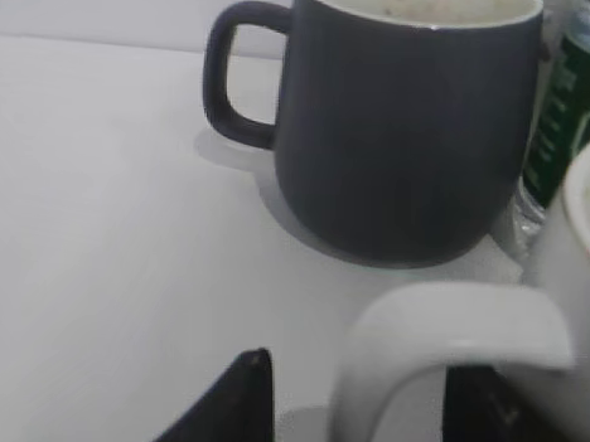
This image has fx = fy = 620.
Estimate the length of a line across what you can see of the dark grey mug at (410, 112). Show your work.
Real span ≈ 12.0 cm
Edges: (203, 90), (529, 125)
Span in pixels = √((529 − 203)² + (125 − 90)²) = 328 px
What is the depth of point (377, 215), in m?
0.197
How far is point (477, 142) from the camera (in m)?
0.187
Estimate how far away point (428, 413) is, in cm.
16.3
